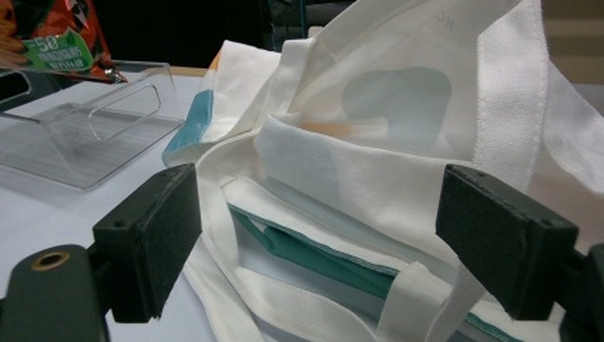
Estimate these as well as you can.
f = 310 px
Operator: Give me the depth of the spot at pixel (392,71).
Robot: about 10.6 inches
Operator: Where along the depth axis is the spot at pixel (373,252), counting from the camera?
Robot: about 7.2 inches
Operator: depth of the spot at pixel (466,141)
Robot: about 10.9 inches
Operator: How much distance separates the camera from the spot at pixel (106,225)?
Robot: about 2.5 inches
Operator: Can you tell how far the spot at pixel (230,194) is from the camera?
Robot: about 9.4 inches
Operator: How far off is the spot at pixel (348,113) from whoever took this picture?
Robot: about 11.9 inches
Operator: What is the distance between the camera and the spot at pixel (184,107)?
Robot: about 18.5 inches
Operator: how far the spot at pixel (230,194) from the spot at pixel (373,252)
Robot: about 4.6 inches
